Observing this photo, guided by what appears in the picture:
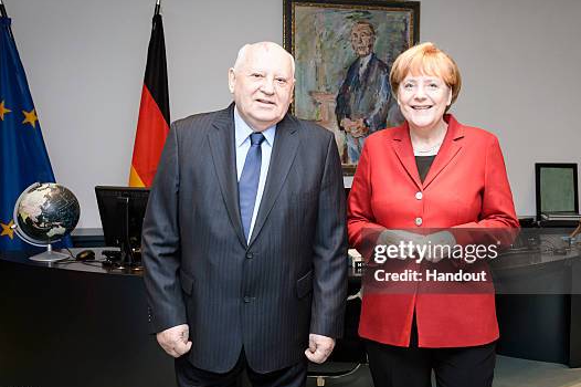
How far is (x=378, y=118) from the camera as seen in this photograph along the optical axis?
563 cm

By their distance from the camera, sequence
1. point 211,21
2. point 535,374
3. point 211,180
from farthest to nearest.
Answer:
point 211,21, point 535,374, point 211,180

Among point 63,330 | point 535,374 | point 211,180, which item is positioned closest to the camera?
point 211,180

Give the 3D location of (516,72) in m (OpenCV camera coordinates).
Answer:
(2.14, -1.15, 5.89)

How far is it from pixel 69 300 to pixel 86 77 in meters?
2.51

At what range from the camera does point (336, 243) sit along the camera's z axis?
1.70m

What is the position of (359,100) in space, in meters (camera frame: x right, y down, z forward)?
(0.62, -0.83, 5.58)

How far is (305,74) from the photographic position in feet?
18.0

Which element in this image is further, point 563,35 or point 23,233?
point 563,35

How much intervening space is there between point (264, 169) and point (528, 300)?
124 inches

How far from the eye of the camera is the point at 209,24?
5343mm

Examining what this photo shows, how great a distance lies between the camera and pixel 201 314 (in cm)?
165

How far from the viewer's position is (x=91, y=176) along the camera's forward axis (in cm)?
527

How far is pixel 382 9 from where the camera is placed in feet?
18.3

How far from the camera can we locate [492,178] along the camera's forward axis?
67.9 inches

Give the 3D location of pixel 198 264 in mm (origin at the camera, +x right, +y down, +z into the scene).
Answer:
(-240, 186, 1641)

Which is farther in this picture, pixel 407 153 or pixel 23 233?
pixel 23 233

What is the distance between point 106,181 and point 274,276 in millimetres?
3968

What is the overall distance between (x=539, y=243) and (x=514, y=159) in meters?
2.12

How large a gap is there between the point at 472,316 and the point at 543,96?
484cm

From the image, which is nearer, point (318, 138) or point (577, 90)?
point (318, 138)

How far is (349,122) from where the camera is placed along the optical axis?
18.3 ft

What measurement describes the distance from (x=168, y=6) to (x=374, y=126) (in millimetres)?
2068
